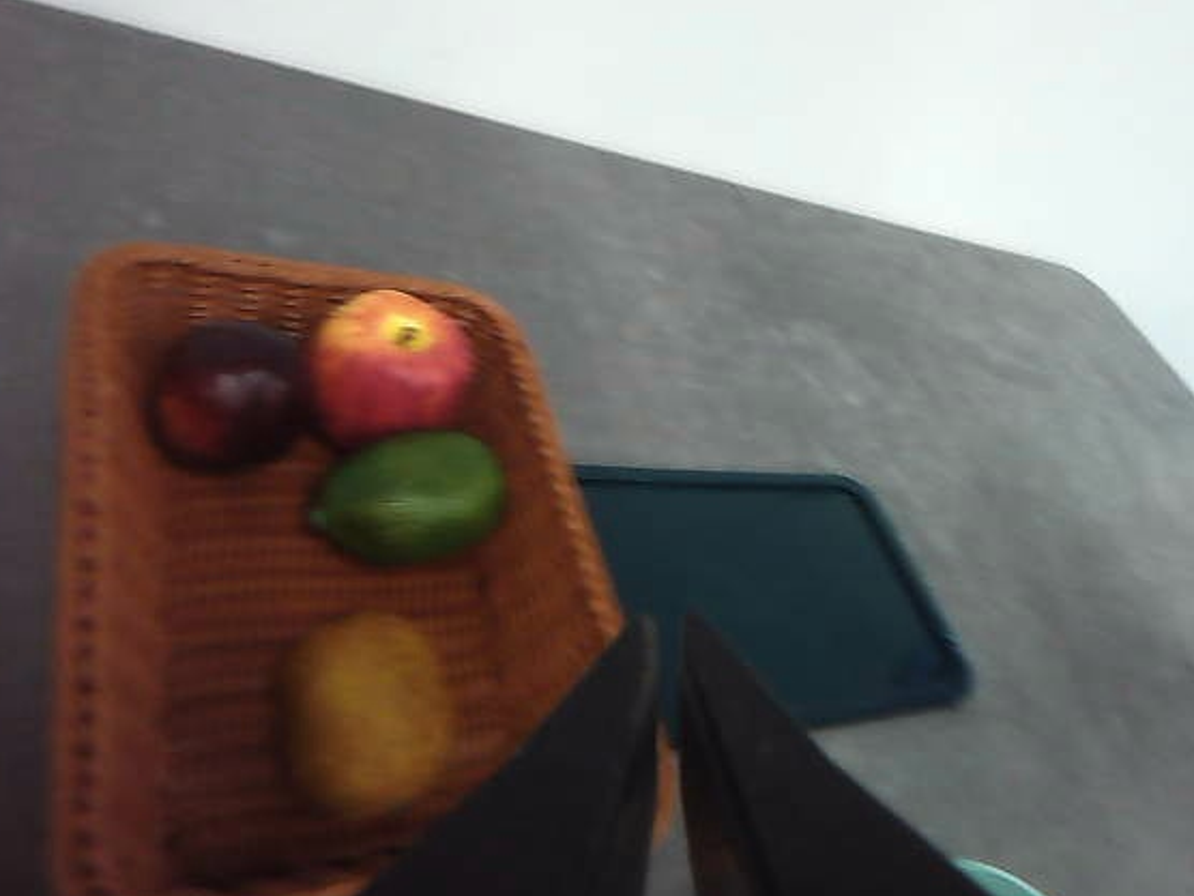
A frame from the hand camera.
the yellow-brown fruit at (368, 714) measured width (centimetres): 5.6
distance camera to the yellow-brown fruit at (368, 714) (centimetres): 32.7
